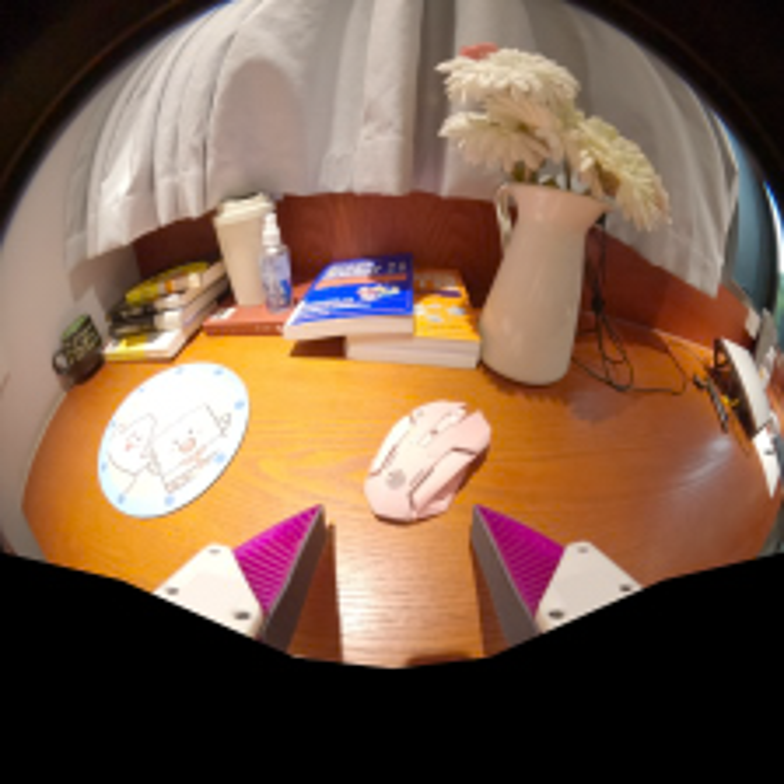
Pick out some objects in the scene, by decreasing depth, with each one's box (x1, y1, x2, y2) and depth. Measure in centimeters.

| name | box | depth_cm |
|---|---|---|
| red book | [203, 284, 312, 336] | 38.2 |
| blue book | [284, 252, 413, 340] | 35.3 |
| yellow book | [126, 262, 224, 304] | 34.8 |
| yellow book | [346, 270, 480, 368] | 34.3 |
| clear spray bottle | [259, 214, 290, 312] | 34.2 |
| white paper cup | [214, 196, 273, 304] | 31.1 |
| white pitcher vase | [480, 182, 609, 385] | 28.2 |
| round white mouse pad | [98, 364, 248, 518] | 25.4 |
| pink computer mouse | [364, 402, 490, 522] | 20.7 |

